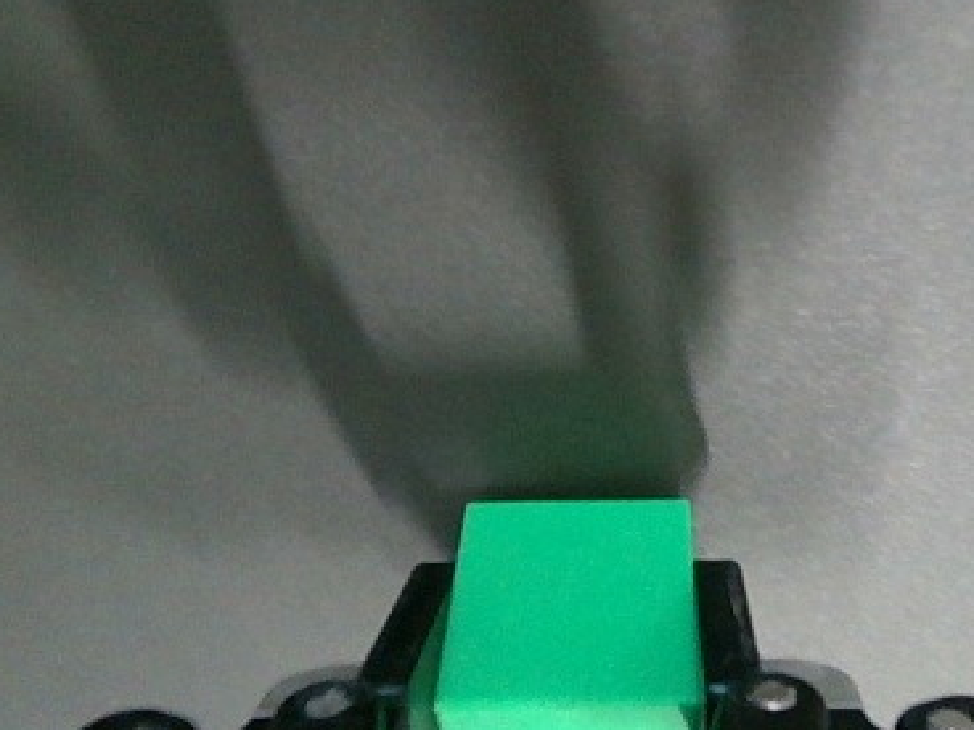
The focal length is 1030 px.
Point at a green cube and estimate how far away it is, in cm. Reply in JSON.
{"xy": [567, 696], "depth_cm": 13.0}
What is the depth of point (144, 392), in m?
0.14
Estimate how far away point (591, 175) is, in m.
0.12
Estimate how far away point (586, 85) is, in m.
0.12
